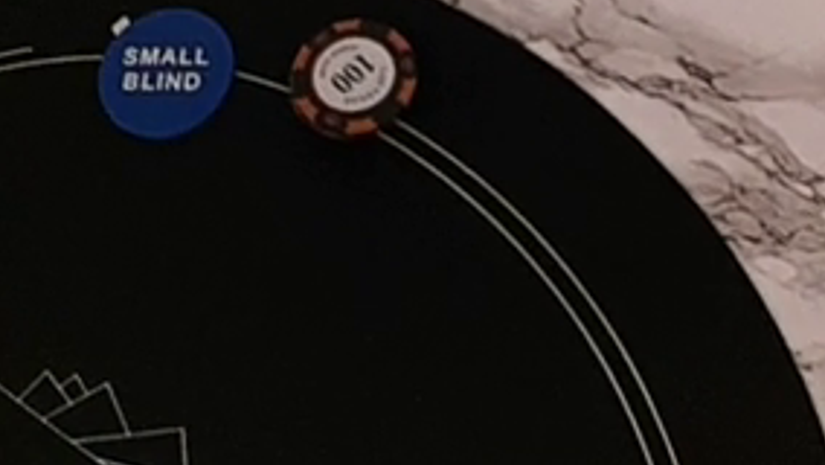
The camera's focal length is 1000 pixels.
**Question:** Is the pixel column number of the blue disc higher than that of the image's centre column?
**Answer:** no

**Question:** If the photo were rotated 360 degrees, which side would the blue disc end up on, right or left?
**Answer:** left

